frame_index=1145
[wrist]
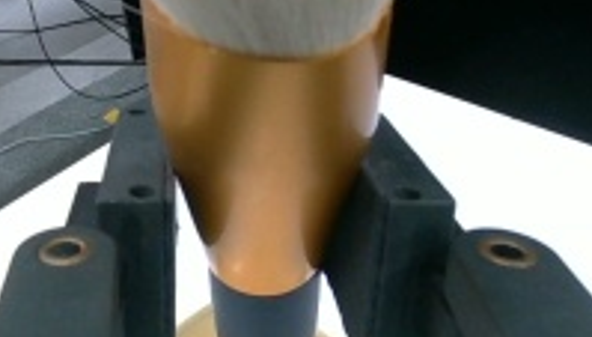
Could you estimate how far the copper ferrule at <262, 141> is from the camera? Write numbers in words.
Eight centimetres.
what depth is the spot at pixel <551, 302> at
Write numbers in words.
Seven centimetres.
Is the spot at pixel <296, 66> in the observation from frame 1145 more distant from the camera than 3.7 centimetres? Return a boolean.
True
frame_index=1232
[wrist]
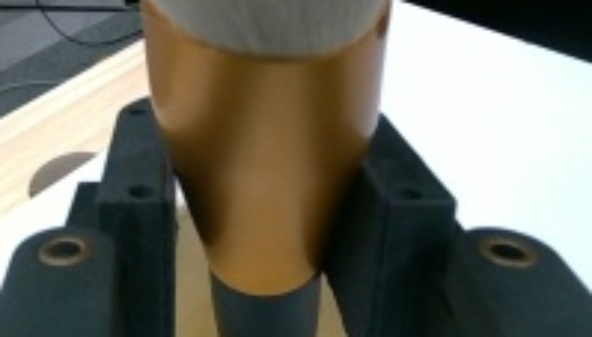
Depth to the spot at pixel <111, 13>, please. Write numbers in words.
One hundred seventy-three centimetres.
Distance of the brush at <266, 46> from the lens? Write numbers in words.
Seven centimetres.
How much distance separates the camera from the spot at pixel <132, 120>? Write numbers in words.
Ten centimetres.
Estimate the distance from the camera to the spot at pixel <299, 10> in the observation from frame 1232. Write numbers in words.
Six centimetres.
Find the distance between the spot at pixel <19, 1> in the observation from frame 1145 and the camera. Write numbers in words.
Two hundred thirteen centimetres.
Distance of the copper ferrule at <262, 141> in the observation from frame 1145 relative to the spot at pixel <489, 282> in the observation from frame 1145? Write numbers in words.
Three centimetres.
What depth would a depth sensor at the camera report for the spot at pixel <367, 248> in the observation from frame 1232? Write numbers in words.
Eight centimetres.
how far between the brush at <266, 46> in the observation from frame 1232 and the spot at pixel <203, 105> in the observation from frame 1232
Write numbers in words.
One centimetre.
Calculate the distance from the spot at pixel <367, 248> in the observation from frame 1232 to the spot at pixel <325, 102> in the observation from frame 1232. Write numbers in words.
Two centimetres.
